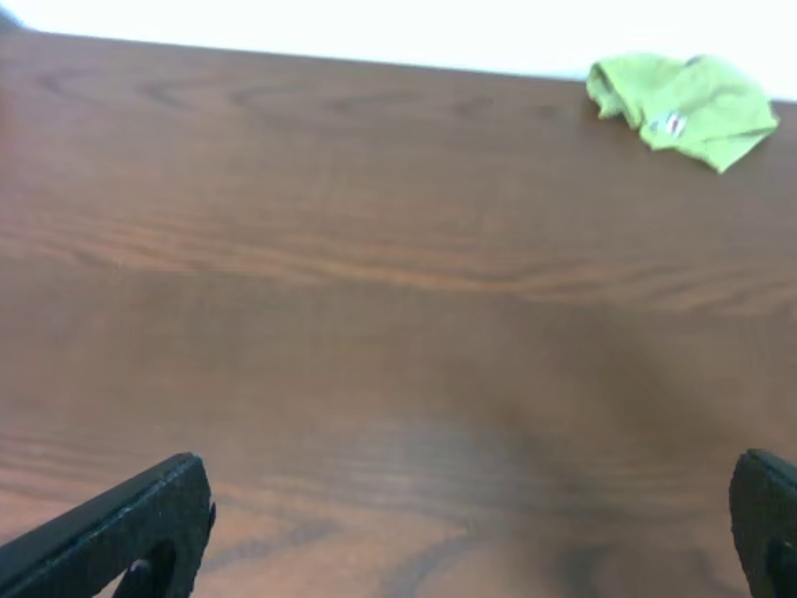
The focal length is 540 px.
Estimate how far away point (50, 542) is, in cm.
6.3
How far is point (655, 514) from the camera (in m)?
0.325
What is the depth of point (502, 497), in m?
0.324
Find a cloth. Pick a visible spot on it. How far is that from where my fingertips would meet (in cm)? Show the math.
Where the fingertips would meet: pixel (460, 494), depth ≈ 9.5 cm
Cloth: pixel (696, 108), depth ≈ 55.7 cm
Ahead = object depth - fingertip depth = 55.7 - 9.5 = 46.2 cm
Right of the fingertips ≈ 24.5 cm
Down from the fingertips ≈ -23.0 cm
Straight-line distance = √(ahead² + right² + down²) = √(46.2² + 24.5² + (-23.0)²) = 57.1 cm
